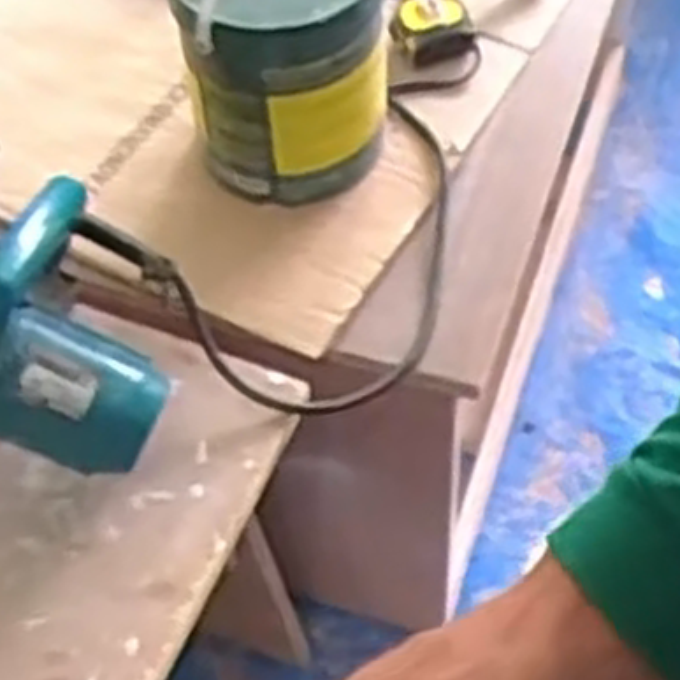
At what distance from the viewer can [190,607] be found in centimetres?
95.9

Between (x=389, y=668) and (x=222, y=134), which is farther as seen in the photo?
(x=222, y=134)

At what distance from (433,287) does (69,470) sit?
322 millimetres

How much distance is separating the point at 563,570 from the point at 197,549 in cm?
56.0

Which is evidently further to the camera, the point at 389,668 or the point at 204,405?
the point at 204,405

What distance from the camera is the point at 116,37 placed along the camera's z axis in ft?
4.254

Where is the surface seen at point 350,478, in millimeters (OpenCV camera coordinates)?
(10, 124, 1271)

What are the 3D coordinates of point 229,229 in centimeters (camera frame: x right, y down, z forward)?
(-9.1, -9.1, 114.0)

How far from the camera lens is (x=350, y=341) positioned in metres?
1.096

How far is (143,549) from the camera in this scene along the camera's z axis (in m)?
0.976

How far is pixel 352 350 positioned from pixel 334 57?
230mm

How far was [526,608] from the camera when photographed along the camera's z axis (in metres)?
0.440

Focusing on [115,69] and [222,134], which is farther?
[115,69]

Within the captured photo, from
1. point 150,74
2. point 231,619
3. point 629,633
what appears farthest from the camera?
point 231,619

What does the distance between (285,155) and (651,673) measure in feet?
2.431

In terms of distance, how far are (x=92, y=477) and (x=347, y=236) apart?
0.294m

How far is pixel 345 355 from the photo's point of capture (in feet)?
3.548

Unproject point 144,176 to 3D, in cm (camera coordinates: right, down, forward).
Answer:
(-16.7, -14.0, 118.0)

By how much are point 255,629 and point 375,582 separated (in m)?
0.170

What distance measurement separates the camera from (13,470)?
1.014m

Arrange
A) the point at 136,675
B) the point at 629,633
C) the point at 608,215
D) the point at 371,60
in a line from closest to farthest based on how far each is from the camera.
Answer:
the point at 629,633 < the point at 136,675 < the point at 371,60 < the point at 608,215

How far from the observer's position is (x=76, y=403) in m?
0.937

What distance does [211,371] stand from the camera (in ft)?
3.412
